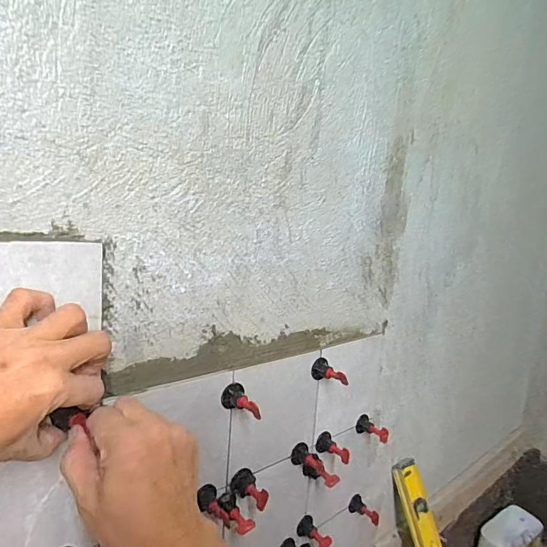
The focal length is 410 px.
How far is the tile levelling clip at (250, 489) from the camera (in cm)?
49.5
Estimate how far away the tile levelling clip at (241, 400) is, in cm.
46.0
